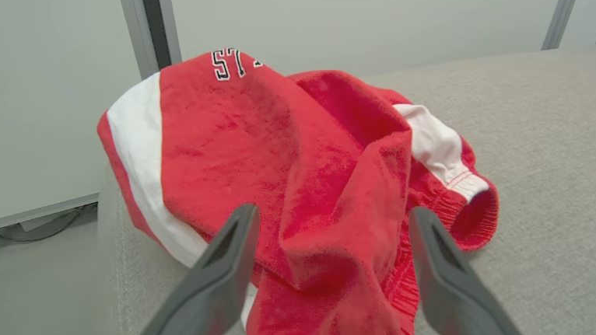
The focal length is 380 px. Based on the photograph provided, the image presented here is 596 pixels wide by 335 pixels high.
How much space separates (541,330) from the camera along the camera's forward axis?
19.3cm

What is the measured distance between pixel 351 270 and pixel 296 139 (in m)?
0.072

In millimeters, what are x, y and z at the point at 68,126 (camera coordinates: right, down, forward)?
(-396, -70, 696)

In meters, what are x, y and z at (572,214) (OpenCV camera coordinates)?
(0.208, 0.035, 0.264)

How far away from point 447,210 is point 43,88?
68.4 cm

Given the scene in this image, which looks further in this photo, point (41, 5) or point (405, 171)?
point (41, 5)

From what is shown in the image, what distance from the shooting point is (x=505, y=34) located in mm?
991

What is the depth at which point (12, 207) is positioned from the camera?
2.375 feet

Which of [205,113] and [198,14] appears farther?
[198,14]

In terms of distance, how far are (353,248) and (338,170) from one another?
0.049 metres

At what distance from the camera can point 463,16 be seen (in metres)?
0.905

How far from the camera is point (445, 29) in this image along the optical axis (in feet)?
2.971

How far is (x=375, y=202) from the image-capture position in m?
0.150

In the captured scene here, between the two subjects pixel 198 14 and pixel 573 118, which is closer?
pixel 573 118

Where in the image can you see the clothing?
[292, 155]

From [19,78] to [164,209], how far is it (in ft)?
1.894

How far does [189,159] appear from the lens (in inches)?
8.59

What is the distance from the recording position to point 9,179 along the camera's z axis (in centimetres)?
69.8
